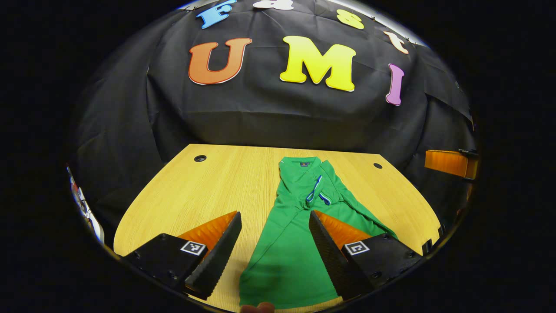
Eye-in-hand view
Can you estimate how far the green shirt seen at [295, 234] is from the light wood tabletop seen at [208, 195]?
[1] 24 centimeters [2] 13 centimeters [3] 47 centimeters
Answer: [1] 24 centimeters
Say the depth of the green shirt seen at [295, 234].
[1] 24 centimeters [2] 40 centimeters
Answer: [1] 24 centimeters
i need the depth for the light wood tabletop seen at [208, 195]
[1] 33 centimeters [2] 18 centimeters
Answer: [1] 33 centimeters
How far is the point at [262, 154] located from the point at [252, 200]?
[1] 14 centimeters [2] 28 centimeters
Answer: [2] 28 centimeters
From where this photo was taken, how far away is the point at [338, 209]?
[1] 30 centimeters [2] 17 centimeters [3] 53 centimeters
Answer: [1] 30 centimeters
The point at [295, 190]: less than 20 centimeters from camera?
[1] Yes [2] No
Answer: [2] No
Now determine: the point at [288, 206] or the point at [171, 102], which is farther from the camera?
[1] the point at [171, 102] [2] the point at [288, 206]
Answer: [1] the point at [171, 102]
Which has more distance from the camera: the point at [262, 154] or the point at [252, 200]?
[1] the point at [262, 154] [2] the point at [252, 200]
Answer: [1] the point at [262, 154]
